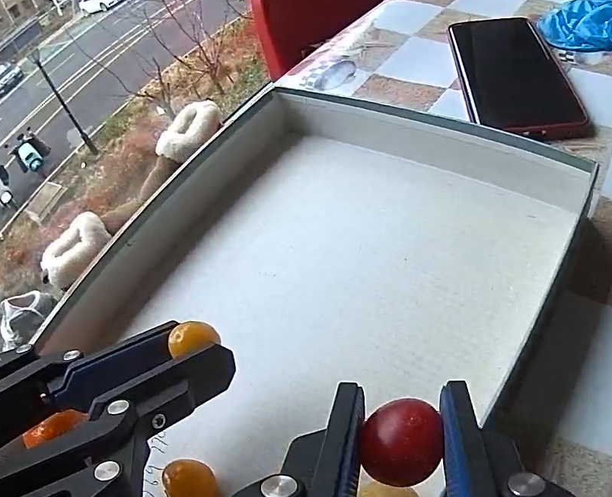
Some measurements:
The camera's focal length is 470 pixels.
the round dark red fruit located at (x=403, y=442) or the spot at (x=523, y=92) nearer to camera the round dark red fruit located at (x=403, y=442)
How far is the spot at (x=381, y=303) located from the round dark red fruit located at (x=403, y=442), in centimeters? approx. 11.1 centimeters
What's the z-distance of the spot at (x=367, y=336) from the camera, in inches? approx. 8.0 inches
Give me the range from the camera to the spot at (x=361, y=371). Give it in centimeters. approx. 19.2 centimeters
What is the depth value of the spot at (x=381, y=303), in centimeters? approx. 21.0 centimeters
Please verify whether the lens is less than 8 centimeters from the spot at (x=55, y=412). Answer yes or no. no
